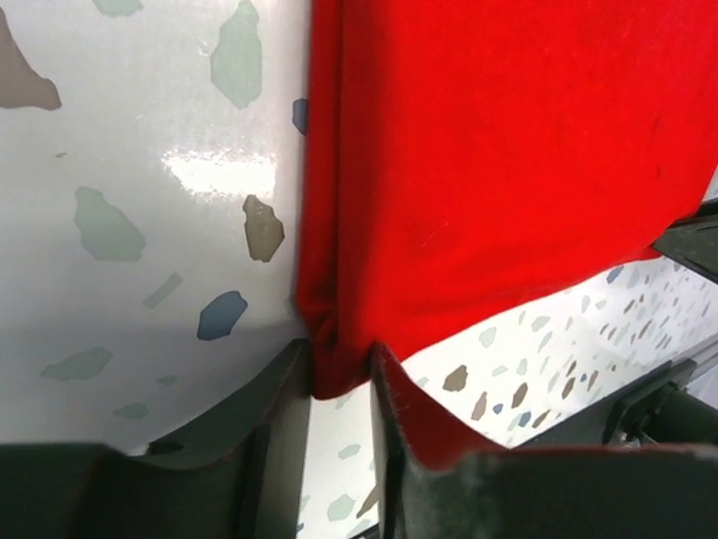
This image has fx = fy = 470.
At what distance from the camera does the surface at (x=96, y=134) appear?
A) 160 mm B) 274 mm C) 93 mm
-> C
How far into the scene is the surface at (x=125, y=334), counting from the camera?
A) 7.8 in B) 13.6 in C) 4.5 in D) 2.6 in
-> C
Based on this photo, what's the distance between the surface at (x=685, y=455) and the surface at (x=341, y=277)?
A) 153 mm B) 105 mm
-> B
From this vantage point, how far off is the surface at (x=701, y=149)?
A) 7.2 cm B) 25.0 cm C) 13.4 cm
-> B
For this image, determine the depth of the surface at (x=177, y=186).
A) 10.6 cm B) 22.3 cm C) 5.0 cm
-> A
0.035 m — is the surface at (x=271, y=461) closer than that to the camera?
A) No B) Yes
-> A
